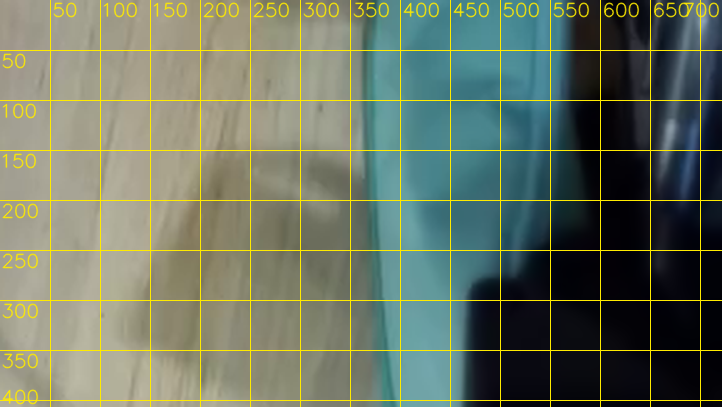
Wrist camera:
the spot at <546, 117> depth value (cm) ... 19.5
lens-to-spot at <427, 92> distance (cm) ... 21.4
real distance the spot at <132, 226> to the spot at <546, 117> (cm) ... 14.0
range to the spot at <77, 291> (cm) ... 28.2
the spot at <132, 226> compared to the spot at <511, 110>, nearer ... spot at <511, 110>
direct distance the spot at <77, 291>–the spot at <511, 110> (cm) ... 15.1
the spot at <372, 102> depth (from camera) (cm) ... 24.0
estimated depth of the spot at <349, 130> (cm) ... 27.3
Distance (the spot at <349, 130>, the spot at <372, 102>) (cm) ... 3.4
